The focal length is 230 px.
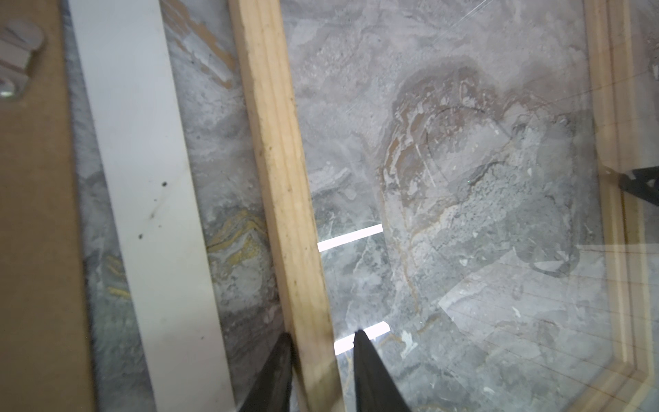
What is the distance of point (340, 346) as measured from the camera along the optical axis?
4.40 inches

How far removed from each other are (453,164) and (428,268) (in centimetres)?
6.2

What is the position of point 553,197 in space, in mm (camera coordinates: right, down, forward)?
(188, -11, 189)

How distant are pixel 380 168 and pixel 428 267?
62mm

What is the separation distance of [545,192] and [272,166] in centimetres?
22.2

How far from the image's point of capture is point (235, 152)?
0.307 ft

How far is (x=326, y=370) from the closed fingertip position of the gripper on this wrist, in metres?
0.009

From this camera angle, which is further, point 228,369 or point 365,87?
point 365,87

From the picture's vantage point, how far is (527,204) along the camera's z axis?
0.573 feet

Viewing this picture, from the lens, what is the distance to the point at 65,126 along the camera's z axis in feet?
0.239

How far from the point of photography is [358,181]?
0.116m

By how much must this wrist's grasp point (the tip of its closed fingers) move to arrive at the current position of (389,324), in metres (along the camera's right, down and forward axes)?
(0.036, 0.005, 0.029)

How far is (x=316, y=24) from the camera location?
0.108m

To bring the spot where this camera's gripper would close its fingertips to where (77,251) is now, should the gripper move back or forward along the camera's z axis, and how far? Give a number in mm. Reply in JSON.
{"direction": "back", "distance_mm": 21}

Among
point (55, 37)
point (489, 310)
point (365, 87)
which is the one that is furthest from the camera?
point (489, 310)

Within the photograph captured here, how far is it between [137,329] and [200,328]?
2.0 centimetres

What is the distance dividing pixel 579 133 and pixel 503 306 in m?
0.171

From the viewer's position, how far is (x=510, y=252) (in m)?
0.166

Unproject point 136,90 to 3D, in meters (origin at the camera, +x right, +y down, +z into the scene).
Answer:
(-0.065, -0.039, 0.080)

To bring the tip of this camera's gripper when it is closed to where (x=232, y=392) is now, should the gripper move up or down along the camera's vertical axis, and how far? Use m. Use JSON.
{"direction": "down", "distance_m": 0.017}

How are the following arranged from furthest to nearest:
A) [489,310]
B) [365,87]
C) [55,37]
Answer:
[489,310]
[365,87]
[55,37]

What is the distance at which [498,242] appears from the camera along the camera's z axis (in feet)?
0.527

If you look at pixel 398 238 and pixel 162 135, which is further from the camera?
pixel 398 238

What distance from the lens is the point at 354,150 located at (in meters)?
0.116

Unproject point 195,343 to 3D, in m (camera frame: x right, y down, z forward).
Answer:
(-0.048, 0.047, 0.087)

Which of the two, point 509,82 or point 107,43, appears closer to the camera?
point 107,43

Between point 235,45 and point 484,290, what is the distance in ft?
0.628
